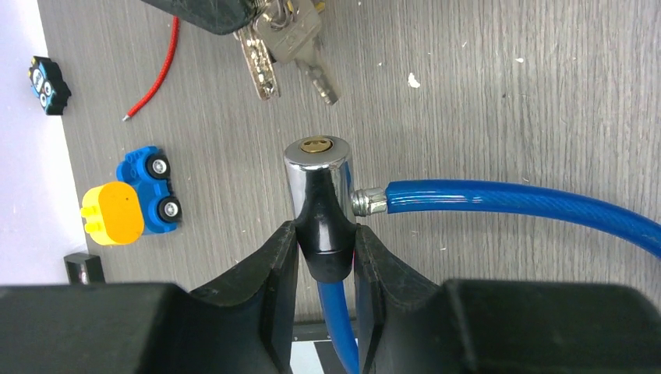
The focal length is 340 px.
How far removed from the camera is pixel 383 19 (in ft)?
0.748

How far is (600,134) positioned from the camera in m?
0.181

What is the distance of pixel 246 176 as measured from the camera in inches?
12.49

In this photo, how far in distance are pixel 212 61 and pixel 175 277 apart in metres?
0.255

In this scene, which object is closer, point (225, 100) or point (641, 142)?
point (641, 142)

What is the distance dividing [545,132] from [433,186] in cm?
11.1

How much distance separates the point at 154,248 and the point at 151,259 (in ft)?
0.063

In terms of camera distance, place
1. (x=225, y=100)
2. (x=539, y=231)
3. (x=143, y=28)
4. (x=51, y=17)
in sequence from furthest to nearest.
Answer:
(x=51, y=17), (x=143, y=28), (x=225, y=100), (x=539, y=231)

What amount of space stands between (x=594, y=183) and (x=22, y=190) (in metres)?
0.643

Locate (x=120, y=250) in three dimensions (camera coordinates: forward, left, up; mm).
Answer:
(460, 289, -86)

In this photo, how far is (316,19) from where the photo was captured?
0.098 meters

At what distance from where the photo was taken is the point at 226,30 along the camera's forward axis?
0.090 m

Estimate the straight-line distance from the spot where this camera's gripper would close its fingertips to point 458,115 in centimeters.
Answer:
12.6

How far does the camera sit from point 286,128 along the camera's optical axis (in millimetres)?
284

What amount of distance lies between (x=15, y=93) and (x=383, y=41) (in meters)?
0.524

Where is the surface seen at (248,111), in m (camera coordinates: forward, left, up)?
(0.303, 0.074, 0.068)

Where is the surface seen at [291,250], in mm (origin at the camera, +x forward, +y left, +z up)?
(120, 14, -22)

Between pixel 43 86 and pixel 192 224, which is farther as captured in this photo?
pixel 43 86

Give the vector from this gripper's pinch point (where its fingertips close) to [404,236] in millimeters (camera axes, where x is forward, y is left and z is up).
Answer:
(99, -58, -17)

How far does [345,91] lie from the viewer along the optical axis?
0.252 metres

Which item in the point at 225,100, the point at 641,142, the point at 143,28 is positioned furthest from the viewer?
the point at 143,28

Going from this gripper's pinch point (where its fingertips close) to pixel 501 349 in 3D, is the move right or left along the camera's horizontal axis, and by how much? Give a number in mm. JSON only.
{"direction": "right", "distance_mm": 19}

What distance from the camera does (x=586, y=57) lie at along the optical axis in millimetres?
178

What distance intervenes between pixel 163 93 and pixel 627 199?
397mm

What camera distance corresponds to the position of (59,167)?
1.632ft

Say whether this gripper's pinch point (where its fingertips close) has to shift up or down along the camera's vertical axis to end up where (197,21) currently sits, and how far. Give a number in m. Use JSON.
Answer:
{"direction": "up", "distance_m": 0.063}
